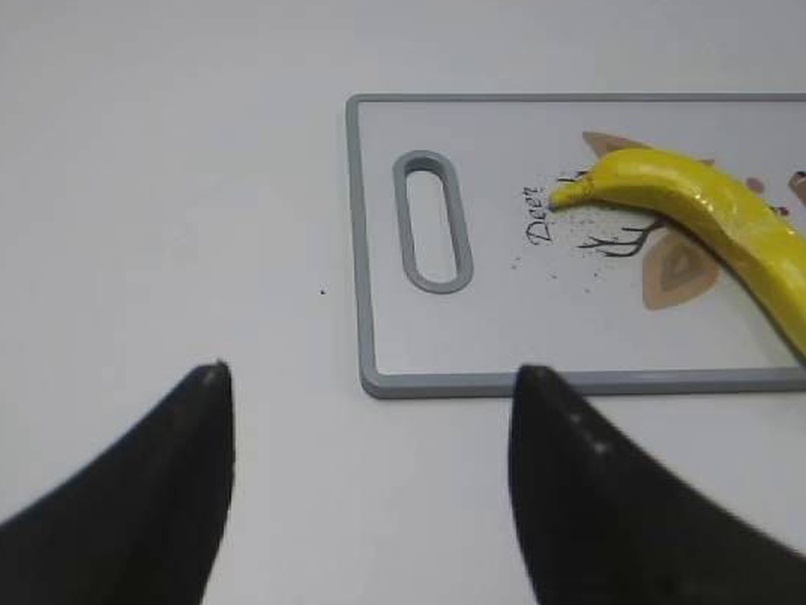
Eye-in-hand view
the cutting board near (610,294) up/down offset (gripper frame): Down: 10.8 cm.
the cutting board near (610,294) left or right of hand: Right.
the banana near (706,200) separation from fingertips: 36.1 cm.
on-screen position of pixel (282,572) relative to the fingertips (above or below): Below.
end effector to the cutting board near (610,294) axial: 27.2 cm.
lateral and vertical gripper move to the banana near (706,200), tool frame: Right: 19.3 cm; down: 6.2 cm.
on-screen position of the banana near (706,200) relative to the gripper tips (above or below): Above.
